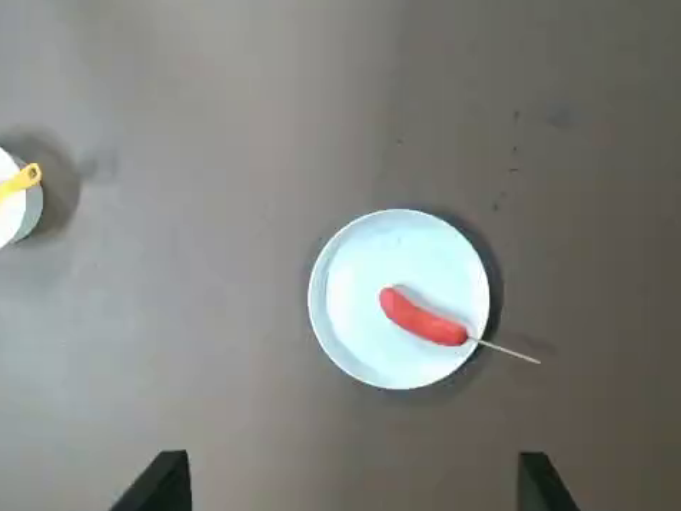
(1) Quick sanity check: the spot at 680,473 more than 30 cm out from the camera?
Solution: Yes
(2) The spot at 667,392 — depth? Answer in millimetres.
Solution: 546 mm
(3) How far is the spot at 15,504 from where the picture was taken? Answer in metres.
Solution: 0.640 m
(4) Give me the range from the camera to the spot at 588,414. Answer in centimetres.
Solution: 55.8 cm
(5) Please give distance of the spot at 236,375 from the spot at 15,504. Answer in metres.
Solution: 0.293 m
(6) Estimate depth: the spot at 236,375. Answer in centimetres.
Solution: 60.3 cm
